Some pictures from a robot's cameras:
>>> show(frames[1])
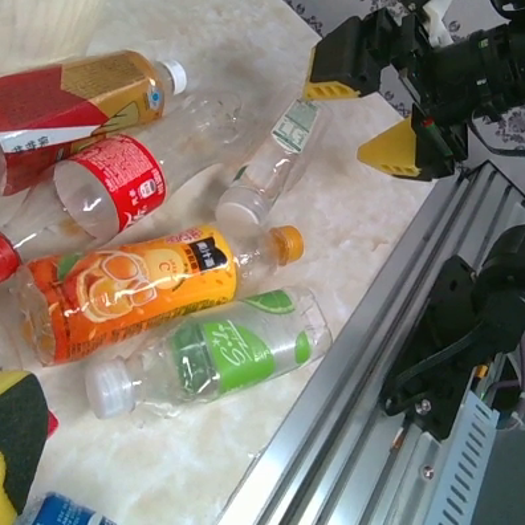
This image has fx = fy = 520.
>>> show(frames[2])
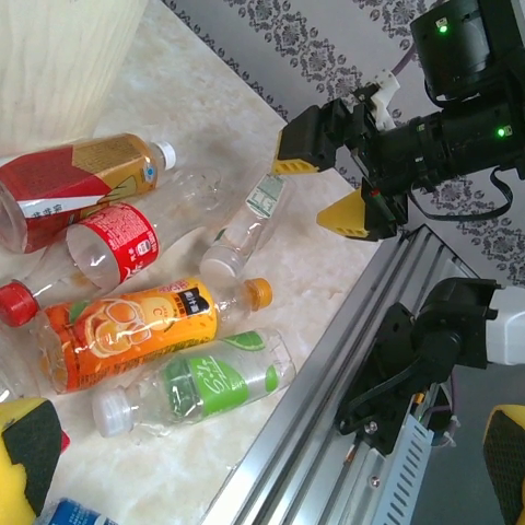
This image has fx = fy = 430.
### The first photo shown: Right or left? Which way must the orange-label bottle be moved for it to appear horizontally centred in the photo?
Right

